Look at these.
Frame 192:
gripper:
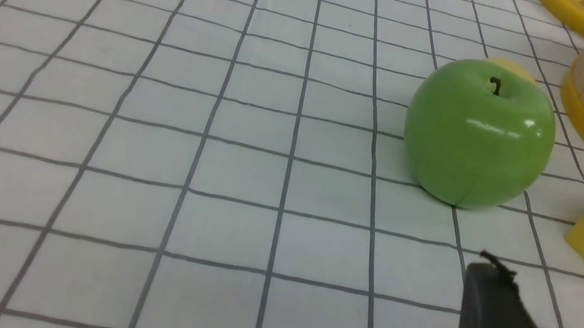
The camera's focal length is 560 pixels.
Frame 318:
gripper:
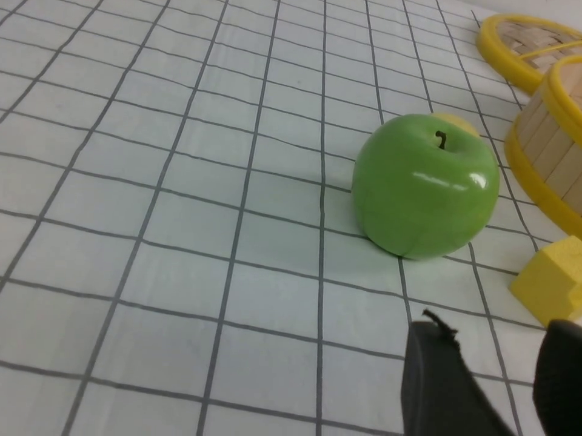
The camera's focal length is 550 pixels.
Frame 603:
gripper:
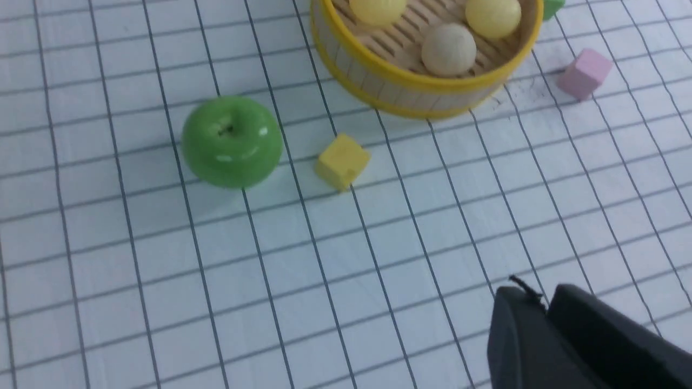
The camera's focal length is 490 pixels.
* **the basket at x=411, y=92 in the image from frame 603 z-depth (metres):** 0.452
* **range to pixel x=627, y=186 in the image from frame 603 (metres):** 0.528
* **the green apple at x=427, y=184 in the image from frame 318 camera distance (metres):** 0.286
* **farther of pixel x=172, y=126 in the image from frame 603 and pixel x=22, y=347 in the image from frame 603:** pixel x=172, y=126 in the image from frame 603
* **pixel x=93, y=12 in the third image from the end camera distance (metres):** 0.384
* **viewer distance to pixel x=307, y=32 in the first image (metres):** 0.427
